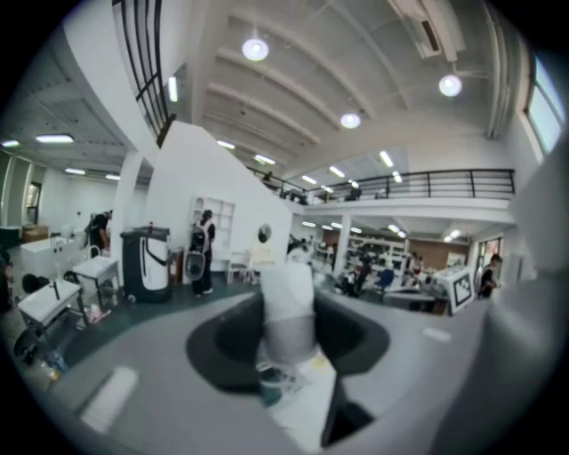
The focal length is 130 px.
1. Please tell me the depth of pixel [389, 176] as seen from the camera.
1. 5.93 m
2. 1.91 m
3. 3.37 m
3.
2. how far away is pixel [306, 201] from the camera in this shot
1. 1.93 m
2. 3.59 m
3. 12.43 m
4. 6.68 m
4.
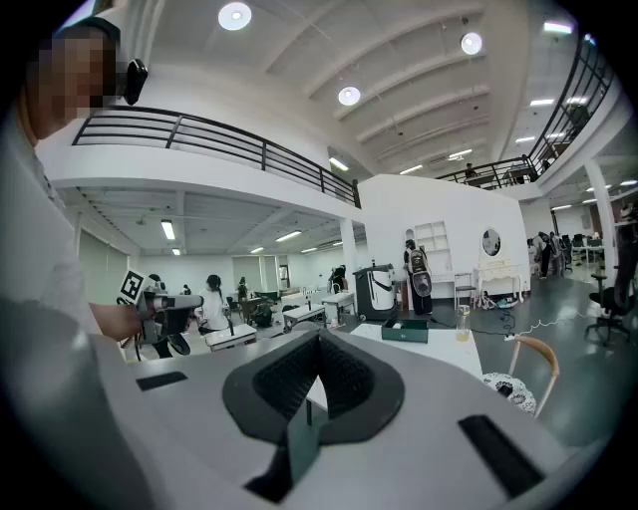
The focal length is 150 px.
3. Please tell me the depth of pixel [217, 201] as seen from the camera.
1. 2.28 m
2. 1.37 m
1.
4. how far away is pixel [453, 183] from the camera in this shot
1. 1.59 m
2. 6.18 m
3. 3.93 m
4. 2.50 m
4.
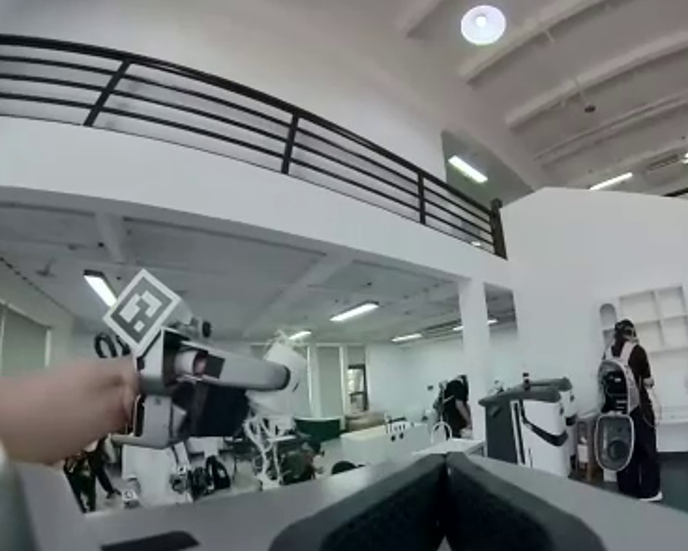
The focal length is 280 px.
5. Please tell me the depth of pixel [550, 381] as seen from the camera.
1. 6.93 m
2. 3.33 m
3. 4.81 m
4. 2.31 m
4.
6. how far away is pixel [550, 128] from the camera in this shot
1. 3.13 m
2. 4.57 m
2.
